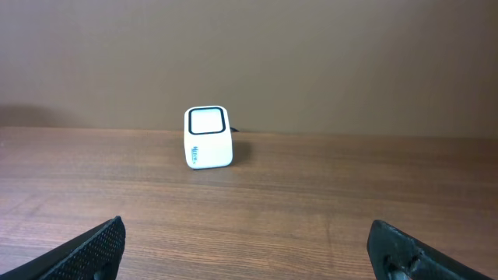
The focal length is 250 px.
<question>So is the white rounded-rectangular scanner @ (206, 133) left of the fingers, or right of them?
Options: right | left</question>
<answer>left</answer>
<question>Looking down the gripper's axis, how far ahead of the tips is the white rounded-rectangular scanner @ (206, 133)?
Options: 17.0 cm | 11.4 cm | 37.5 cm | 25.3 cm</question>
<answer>37.5 cm</answer>
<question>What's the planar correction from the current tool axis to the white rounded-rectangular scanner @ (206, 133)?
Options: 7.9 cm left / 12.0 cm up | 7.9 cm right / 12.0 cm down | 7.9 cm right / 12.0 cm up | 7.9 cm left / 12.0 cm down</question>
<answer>7.9 cm left / 12.0 cm down</answer>
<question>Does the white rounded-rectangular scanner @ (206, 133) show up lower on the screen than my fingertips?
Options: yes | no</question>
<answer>no</answer>
